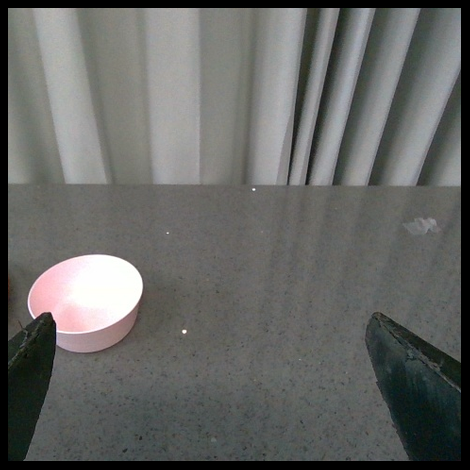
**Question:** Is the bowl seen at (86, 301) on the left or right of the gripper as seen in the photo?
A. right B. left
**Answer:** B

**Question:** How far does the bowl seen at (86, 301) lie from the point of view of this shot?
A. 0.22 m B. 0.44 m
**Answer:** B

